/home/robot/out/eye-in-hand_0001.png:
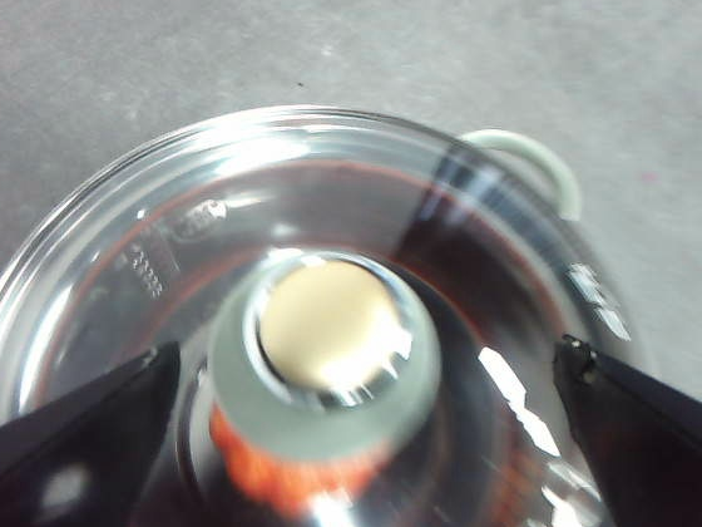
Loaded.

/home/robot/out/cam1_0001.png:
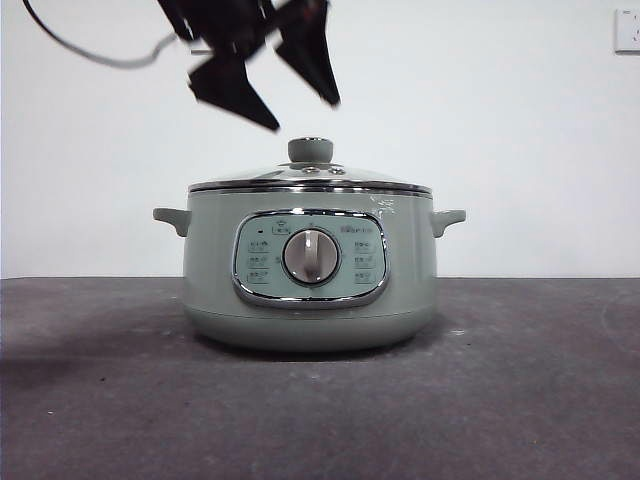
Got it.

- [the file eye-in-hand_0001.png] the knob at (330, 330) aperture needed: 3.9 cm
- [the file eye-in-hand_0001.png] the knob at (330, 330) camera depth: 16.0 cm
